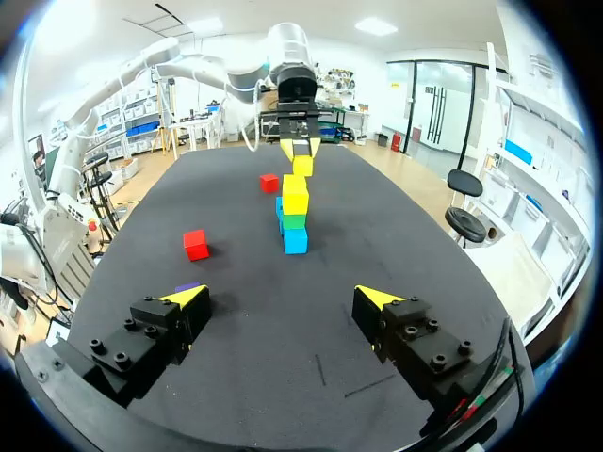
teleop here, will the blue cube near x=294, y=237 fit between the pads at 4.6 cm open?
yes
